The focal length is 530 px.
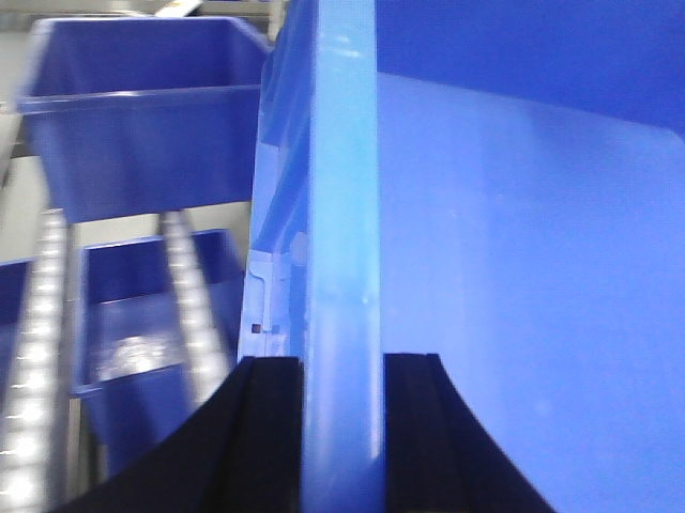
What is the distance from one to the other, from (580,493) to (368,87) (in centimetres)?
23.7

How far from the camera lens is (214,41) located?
0.893 m

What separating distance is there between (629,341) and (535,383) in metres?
0.074

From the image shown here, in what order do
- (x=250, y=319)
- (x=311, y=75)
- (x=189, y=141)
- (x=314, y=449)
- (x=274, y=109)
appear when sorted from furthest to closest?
1. (x=189, y=141)
2. (x=274, y=109)
3. (x=250, y=319)
4. (x=311, y=75)
5. (x=314, y=449)

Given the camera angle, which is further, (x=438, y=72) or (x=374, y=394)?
(x=438, y=72)

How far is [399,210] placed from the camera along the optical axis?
313mm

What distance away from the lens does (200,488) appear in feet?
0.229

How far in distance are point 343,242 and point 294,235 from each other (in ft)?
0.402

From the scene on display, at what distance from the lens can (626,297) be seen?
1.054 feet

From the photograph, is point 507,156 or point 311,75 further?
point 507,156

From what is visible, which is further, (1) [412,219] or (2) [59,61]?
(2) [59,61]

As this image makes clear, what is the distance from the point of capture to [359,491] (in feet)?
0.280

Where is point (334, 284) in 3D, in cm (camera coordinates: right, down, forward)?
(0.1, 1.1, 10.9)

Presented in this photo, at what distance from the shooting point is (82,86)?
2.827 feet

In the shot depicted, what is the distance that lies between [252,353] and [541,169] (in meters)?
0.233

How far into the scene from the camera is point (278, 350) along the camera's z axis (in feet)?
0.698

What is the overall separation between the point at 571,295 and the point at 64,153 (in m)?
0.561

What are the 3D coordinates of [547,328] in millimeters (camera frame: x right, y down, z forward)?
(124, 55, 300)

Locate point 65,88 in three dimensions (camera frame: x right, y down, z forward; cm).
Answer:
(-40.6, -22.3, 82.1)

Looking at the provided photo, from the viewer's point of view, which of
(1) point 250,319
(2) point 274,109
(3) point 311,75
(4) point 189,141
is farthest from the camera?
(4) point 189,141

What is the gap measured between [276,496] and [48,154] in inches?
24.86

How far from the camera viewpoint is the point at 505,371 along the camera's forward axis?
0.282 meters

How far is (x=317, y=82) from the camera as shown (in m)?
0.146
